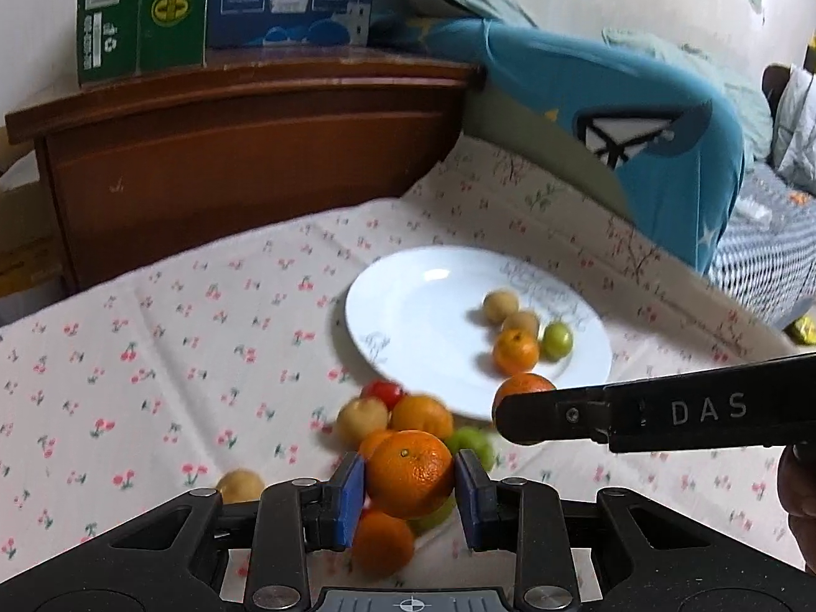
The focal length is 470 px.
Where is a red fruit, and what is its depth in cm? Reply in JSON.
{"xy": [389, 393], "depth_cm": 26.8}
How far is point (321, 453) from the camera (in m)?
0.254
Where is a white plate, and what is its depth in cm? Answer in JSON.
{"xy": [417, 323], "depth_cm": 34.6}
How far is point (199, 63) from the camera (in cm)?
30.6
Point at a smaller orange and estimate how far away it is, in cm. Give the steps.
Position in the image: (517, 351)
Opposite edges: (492, 352), (539, 352)
Span in pixels = 539 - 492 = 47 px
Actual span ≈ 3.2 cm
Distance from the camera = focal length * actual span / span in pixels = 470 * 3.2 / 47 = 32.0 cm
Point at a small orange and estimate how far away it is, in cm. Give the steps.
Position in the image: (410, 471)
Opposite edges: (409, 430), (409, 519)
Span in pixels = 519 - 430 = 89 px
Actual span ≈ 2.9 cm
Distance from the camera = focal length * actual span / span in pixels = 470 * 2.9 / 89 = 15.3 cm
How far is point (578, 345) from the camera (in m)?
0.344
